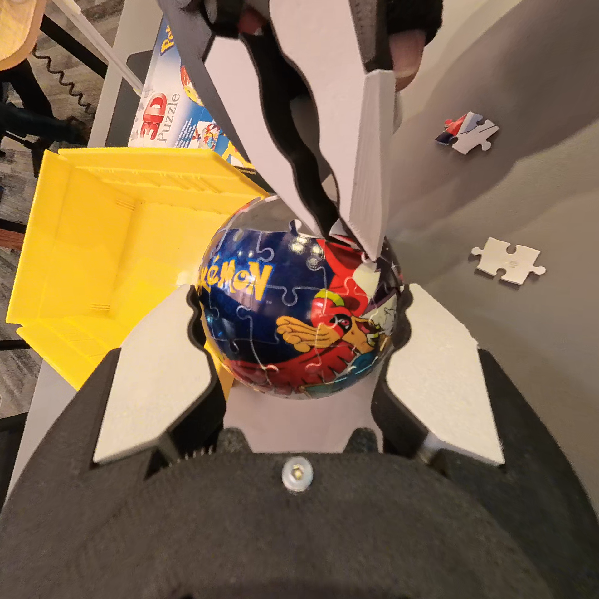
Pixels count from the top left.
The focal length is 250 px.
Question: Tell me the distance from the viewpoint to the grey table seen at <534, 356>. Answer in centimeters. Format: JSON
Answer: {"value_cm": 16.6}

Question: What's the 3D distance the puzzle ball seen at <259, 324> to point <501, 337>, in centimeters? Format: JSON
Answer: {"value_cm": 17.1}

Question: What's the 3D distance point <293, 252> to the yellow bin seen at <97, 243>, in centimeters? Format: JSON
Answer: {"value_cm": 38.2}

Question: Which lies at a shorter distance from the camera: the puzzle box seen at <168, 107> or point <177, 304>? Format: JSON
Answer: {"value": "point <177, 304>"}

Question: Which is farther away in this picture, the puzzle ball seen at <259, 324> or the yellow bin seen at <97, 243>? Format: JSON
Answer: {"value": "yellow bin"}

